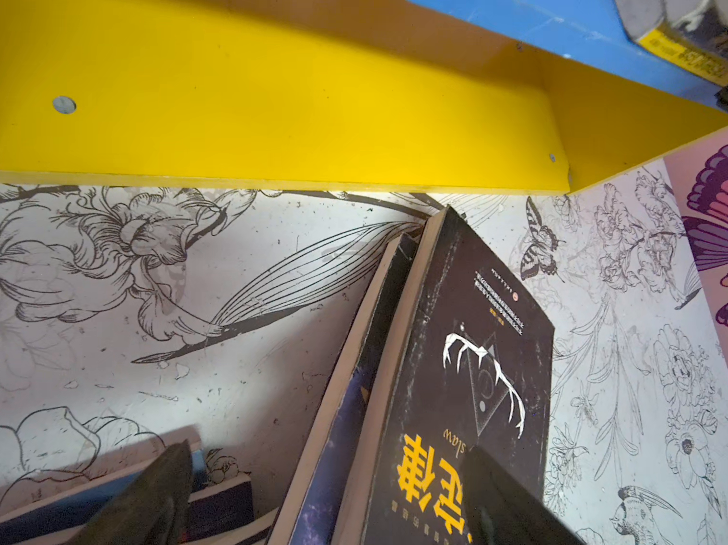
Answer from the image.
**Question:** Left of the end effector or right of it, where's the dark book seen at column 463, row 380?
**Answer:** Pretty sure it's right.

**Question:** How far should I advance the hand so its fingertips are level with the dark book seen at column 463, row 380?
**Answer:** About 8.7 centimeters.

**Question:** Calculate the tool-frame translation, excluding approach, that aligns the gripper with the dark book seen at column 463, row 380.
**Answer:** The gripper should go 8.5 centimeters right and 5.0 centimeters down.

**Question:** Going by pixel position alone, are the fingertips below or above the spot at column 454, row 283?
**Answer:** In the picture, the fingertips are below the spot at column 454, row 283.

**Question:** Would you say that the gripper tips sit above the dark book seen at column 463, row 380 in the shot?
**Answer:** No.

